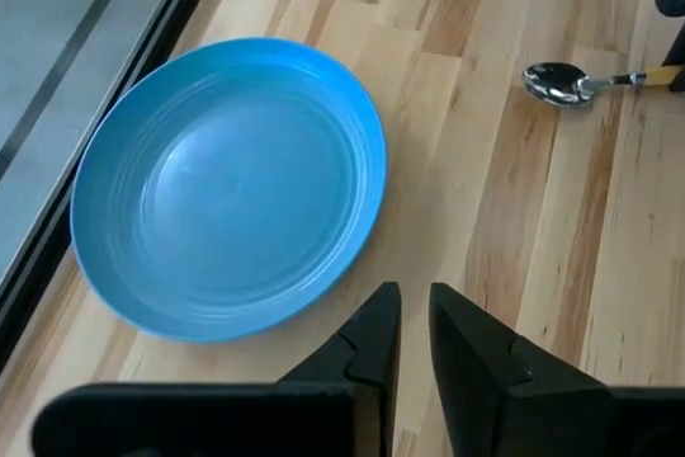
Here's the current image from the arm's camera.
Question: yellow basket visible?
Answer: No

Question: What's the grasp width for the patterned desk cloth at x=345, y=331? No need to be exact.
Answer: Not in the image

